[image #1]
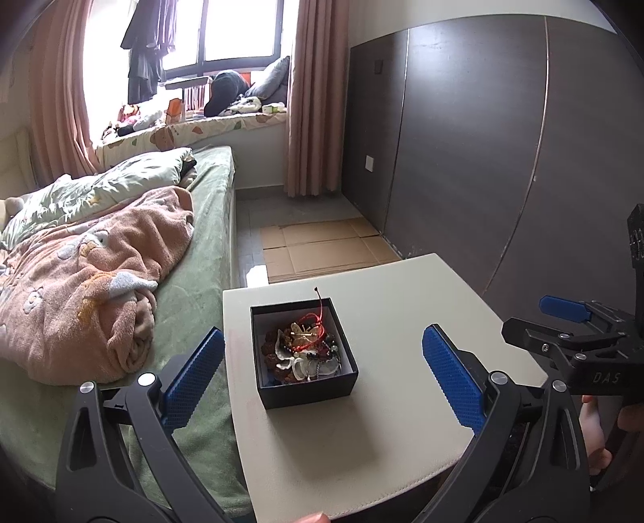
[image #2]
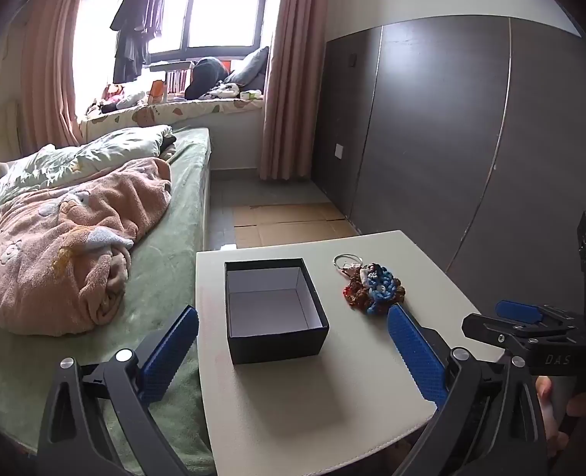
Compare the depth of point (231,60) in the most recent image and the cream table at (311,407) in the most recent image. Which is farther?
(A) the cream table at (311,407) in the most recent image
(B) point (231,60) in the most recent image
(B)
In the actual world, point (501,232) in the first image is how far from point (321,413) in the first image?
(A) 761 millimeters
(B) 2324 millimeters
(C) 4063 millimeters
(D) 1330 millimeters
(A)
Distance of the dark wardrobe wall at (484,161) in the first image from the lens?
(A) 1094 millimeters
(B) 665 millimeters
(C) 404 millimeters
(B)
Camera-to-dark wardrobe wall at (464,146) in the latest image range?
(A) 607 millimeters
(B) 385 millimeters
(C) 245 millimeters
(A)
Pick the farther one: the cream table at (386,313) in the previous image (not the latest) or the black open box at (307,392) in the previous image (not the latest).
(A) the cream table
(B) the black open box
(A)
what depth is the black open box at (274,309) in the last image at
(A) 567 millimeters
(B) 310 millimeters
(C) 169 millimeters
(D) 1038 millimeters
(B)
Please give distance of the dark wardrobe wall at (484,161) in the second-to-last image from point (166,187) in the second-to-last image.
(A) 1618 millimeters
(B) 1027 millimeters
(B)
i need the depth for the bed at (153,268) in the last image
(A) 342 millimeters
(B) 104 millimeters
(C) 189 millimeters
(A)
